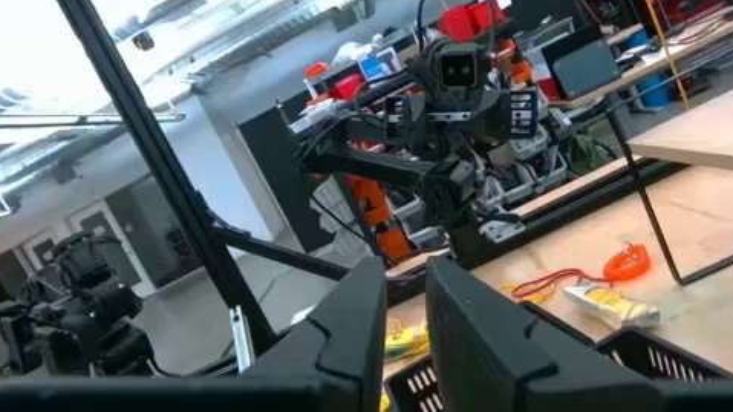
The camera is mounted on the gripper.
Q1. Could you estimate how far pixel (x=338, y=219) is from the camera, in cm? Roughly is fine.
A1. 278 cm

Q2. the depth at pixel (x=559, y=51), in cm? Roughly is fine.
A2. 213 cm

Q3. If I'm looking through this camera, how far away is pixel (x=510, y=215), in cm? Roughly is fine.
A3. 77 cm

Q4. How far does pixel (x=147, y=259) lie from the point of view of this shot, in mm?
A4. 4579 mm

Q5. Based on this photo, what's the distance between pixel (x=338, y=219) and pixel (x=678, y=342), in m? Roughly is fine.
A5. 2.41 m

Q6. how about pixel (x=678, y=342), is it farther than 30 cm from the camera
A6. yes

